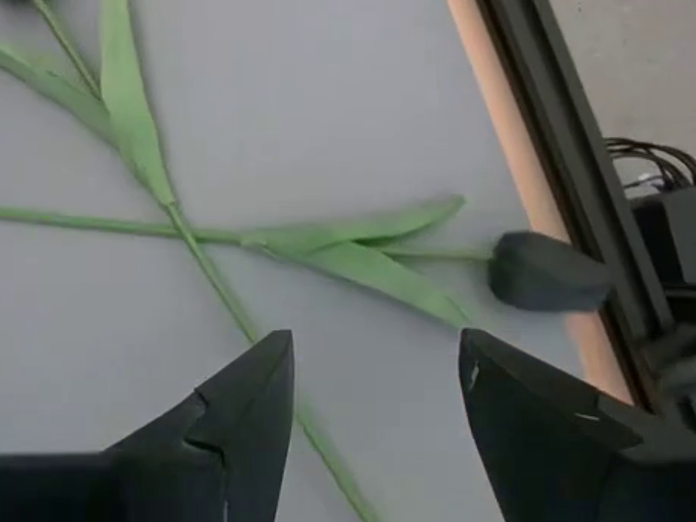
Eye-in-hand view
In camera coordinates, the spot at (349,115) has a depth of 9 in.
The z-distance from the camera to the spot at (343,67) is 9 in.
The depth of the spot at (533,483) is 3 in.
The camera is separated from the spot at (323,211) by 9 in.
